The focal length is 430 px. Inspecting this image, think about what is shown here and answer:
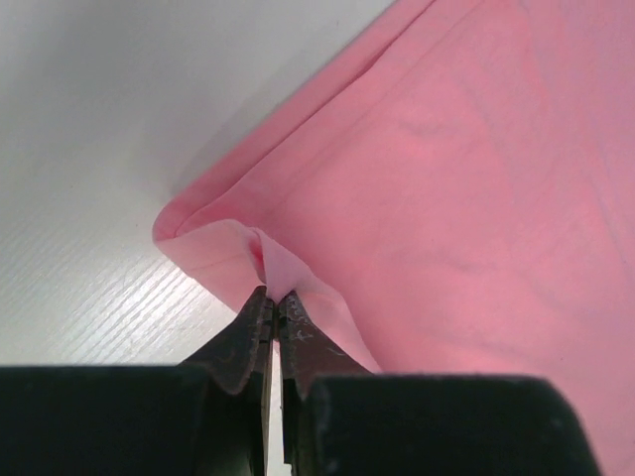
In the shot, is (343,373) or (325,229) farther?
(325,229)

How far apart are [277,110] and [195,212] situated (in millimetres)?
66

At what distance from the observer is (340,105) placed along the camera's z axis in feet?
0.733

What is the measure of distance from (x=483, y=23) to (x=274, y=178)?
14.2cm

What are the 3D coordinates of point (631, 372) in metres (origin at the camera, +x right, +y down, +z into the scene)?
(0.245, 0.106, 0.352)

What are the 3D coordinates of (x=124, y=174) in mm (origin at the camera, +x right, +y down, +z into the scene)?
(-93, -31, 197)

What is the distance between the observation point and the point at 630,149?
0.966 ft

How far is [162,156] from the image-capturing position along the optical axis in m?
0.201

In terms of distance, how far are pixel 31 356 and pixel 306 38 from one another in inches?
8.33

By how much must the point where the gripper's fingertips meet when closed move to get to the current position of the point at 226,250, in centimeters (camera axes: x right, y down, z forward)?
(-2.9, -1.4, 5.4)

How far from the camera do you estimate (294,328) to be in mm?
102

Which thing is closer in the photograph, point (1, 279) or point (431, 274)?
point (1, 279)

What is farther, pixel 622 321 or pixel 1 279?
pixel 622 321

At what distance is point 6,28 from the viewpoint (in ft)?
0.555

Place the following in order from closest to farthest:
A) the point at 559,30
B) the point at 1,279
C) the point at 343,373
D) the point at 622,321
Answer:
the point at 343,373
the point at 1,279
the point at 559,30
the point at 622,321

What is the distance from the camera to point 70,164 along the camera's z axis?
189mm

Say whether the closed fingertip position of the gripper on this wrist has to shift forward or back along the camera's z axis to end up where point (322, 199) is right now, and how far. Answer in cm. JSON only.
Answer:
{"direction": "forward", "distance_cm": 8.5}

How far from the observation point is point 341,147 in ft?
0.751

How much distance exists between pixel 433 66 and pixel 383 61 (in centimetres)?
2.9

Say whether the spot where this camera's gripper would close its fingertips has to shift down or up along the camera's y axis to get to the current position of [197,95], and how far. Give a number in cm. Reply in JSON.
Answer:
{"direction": "up", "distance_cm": 8.8}

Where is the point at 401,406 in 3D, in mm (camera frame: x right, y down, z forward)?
(6, 13, 33)

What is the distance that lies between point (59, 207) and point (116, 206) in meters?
0.026

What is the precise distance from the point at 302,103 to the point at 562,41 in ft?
0.528

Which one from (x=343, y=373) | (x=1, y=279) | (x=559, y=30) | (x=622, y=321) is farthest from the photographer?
(x=622, y=321)

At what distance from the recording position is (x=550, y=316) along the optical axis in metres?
0.309

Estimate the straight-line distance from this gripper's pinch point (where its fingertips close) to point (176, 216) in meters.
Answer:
0.089

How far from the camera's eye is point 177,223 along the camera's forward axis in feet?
0.691
